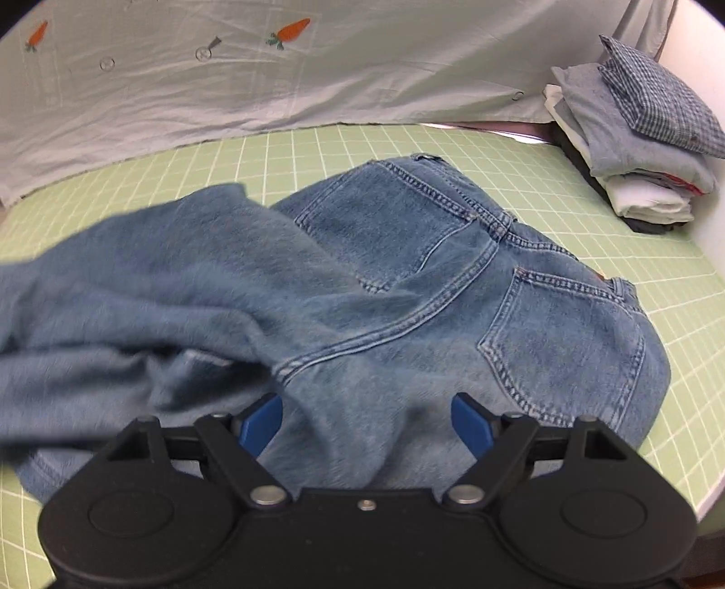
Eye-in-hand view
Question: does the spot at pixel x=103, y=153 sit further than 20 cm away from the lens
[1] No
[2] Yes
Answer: [2]

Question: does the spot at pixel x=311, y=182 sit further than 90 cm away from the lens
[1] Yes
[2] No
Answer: [2]

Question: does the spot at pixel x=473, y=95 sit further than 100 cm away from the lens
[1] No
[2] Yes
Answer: [1]

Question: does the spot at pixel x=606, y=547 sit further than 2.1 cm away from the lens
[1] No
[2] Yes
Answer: [2]

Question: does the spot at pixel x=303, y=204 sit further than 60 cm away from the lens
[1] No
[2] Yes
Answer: [1]

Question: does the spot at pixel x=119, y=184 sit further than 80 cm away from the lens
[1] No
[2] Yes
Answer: [1]

